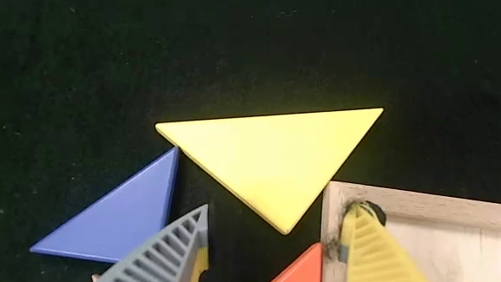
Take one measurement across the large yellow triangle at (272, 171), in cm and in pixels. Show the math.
Physical size: about 4.5 cm
Edge pixels: (269, 116), (276, 228)
Size in the image = sqrt((276 - 269)^2 + (228 - 116)^2) = 112 px
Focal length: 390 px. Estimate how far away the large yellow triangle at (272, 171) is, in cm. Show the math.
Distance = focal length * physical size / size in the image = 390 * 4.5 / 112 = 15.7 cm
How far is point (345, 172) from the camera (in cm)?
16.3
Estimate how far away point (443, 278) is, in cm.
15.3
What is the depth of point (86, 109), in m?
0.164
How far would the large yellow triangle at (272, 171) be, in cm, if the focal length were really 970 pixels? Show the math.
Distance = focal length * physical size / size in the image = 970 * 4.5 / 112 = 39.0 cm
